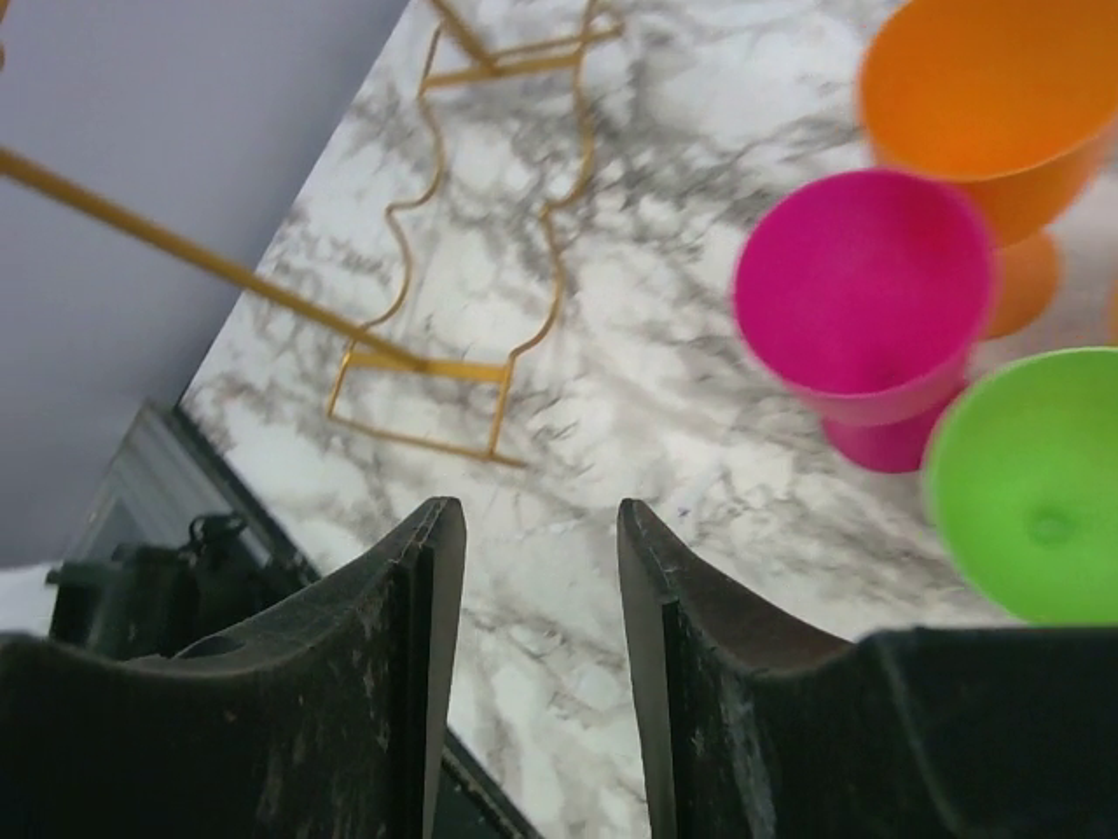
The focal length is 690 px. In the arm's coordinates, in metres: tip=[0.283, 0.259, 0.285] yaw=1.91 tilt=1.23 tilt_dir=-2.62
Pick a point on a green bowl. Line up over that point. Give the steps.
Green bowl: pixel (1022, 453)
Where the gripper would land: (792, 591)
Offset right in the picture ≈ 0.109 m
Offset up in the picture ≈ 0.038 m
Picture right, in the arm's axes = (cos(yaw), sin(yaw)) = (cos(1.91), sin(1.91)) = (-0.333, 0.943)
Picture up, in the arm's axes = (-sin(yaw), cos(yaw)) = (-0.943, -0.333)
Move = offset right · picture right + offset up · picture up = 0.109 · (-0.333, 0.943) + 0.038 · (-0.943, -0.333) = (-0.072, 0.090) m
Goal = tip + move = (0.283, 0.259) + (-0.072, 0.090) = (0.211, 0.349) m
Distance to move = √((-0.072)² + 0.090²) = 0.115 m
Lined up before moving (within 0.02 m)? 0.115 ≥ 0.02, so no
